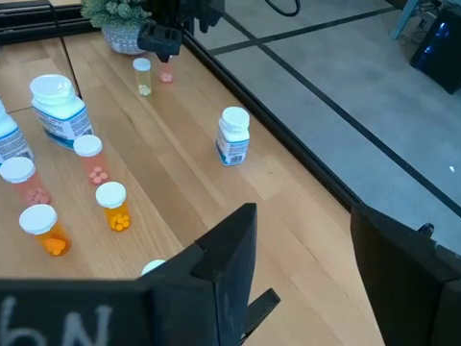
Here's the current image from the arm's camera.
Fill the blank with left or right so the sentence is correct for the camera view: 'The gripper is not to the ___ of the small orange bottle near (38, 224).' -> Left.
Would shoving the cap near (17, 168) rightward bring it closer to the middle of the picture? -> Yes.
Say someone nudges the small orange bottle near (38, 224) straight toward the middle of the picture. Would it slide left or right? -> Right.
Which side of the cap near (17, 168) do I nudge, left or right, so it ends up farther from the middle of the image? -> Right.
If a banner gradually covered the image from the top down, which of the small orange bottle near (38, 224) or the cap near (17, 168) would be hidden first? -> The cap.
